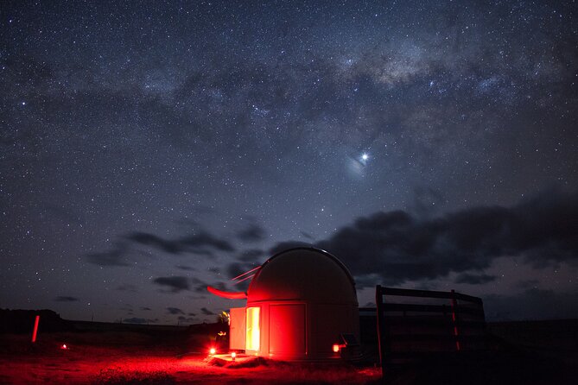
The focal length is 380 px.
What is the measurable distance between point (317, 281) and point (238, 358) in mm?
4106

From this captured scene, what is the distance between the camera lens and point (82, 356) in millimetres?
16562

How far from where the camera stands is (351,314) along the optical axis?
50.4 feet

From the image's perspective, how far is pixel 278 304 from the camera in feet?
48.9

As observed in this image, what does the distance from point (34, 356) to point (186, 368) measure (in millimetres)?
6879

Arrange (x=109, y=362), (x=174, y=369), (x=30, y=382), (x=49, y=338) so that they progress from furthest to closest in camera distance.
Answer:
(x=49, y=338) → (x=109, y=362) → (x=174, y=369) → (x=30, y=382)

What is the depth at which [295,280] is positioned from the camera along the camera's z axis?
49.7 ft

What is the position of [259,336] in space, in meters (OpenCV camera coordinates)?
(-1.17, 5.73, 15.14)

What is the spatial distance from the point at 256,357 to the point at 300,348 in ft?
5.44

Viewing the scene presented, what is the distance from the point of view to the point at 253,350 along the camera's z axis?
15.6 meters

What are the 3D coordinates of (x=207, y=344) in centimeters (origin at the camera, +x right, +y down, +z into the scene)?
(-539, 1012, 2525)

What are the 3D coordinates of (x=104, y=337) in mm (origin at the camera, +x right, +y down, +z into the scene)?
(-15616, 12353, 32281)

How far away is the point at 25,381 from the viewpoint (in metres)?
9.44

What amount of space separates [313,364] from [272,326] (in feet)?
6.84

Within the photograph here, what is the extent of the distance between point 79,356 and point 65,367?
3.97 metres

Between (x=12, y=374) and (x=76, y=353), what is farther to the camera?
(x=76, y=353)

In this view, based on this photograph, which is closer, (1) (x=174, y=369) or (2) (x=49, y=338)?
(1) (x=174, y=369)

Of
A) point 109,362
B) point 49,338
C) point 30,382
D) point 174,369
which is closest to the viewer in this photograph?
point 30,382

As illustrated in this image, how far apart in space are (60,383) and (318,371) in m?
7.28

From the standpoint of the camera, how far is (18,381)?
9398mm

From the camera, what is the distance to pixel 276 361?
14125 mm

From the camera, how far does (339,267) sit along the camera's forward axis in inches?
651

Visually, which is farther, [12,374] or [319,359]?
[319,359]
